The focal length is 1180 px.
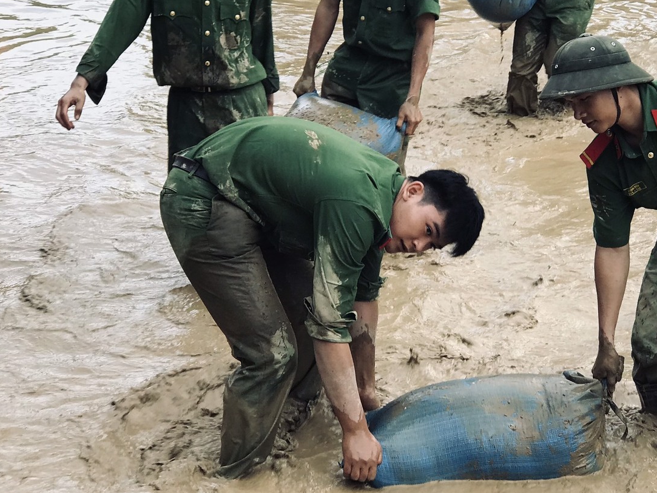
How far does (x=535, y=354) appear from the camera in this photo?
402 cm

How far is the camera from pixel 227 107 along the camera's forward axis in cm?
439

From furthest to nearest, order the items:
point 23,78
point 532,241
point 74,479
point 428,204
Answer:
point 23,78 → point 532,241 → point 74,479 → point 428,204

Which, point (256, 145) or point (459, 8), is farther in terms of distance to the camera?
point (459, 8)

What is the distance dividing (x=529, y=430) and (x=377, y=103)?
1.95 meters

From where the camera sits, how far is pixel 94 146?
241 inches

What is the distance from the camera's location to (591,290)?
176 inches

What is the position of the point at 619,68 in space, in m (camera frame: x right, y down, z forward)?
(0.77, -0.47, 3.07)

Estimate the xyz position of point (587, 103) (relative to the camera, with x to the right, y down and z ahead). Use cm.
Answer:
(69, -38, 311)

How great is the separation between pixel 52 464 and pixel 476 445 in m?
1.24

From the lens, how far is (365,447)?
122 inches

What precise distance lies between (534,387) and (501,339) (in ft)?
2.72

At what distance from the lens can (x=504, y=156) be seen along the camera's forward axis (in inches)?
232

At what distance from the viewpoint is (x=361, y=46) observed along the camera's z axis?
4.84 m

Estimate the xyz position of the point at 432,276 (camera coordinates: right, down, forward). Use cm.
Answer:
(41, 12, 467)

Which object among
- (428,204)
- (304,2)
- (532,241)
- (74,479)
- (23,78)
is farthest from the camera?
(304,2)

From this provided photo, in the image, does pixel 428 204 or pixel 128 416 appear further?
pixel 128 416

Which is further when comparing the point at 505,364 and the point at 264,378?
the point at 505,364

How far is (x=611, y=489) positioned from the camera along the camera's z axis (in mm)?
3269

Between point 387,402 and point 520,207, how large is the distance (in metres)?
1.80

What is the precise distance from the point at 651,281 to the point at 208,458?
1.40m

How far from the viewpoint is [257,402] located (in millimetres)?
3299

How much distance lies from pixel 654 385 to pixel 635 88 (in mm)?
954
